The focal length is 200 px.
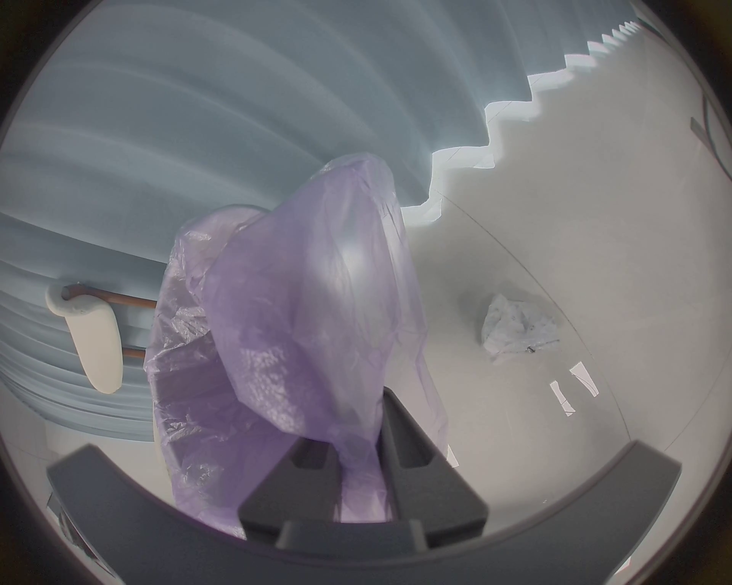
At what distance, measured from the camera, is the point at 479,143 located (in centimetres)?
33.4

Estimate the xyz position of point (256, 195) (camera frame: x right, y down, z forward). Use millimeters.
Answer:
(-162, -148, 255)

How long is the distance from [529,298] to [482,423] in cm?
23.5

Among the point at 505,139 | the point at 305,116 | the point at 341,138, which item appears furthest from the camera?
the point at 505,139

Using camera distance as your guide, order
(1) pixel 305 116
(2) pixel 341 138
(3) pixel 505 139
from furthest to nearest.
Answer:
(3) pixel 505 139 > (2) pixel 341 138 > (1) pixel 305 116

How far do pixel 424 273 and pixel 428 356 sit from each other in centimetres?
17.8

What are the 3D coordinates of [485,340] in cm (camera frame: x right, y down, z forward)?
(18.2, 7.1, 26.3)

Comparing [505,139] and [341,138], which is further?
[505,139]

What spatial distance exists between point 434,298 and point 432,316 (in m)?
0.039

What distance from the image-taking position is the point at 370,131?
0.255 m

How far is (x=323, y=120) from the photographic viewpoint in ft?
0.767

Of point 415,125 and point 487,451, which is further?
point 415,125

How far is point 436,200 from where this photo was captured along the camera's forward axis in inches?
17.01

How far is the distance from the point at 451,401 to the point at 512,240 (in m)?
0.325

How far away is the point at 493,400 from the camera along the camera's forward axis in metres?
0.279

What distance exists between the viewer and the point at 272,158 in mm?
273

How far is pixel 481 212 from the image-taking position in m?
0.355

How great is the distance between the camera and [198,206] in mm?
299

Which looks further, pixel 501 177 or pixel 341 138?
pixel 501 177

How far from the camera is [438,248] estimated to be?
0.412 meters

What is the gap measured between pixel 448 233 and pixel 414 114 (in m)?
0.269

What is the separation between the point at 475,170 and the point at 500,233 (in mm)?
172

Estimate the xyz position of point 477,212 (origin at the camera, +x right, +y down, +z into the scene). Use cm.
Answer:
(23.7, -16.9, 36.1)
